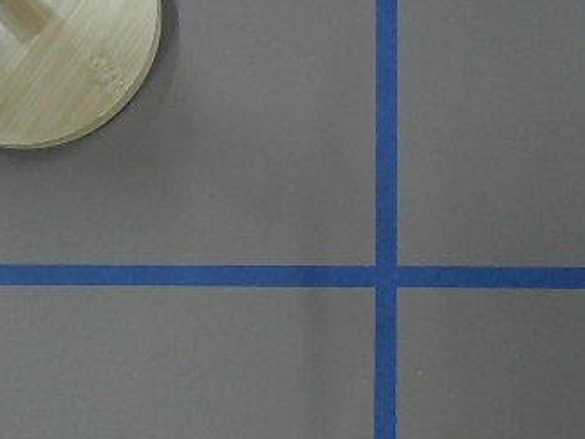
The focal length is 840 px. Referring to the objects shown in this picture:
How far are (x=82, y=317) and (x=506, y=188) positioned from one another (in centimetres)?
20.5

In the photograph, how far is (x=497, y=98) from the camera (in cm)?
39.2

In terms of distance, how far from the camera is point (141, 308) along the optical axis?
39.1 centimetres

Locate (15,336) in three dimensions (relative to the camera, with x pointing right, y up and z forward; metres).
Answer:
(-0.130, -0.055, 0.394)

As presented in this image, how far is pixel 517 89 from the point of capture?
391 mm

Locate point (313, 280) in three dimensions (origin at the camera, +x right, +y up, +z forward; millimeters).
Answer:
(10, -28, 385)

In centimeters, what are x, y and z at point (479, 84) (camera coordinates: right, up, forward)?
(8.7, 6.3, 39.3)

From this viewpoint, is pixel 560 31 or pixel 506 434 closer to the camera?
pixel 506 434

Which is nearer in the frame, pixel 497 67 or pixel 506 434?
pixel 506 434

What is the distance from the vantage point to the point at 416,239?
38.4 cm

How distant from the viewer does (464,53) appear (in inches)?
15.62

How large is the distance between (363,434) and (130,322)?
0.119 m

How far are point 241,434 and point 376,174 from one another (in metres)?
0.135

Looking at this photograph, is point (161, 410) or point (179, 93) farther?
point (179, 93)

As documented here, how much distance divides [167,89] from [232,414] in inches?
6.17

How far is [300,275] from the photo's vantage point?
38.6 cm

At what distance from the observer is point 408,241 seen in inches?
15.13

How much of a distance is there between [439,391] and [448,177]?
0.320ft

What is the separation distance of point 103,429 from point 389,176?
0.176 m

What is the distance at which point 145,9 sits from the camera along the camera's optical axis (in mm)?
403

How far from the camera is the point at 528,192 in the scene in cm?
38.3
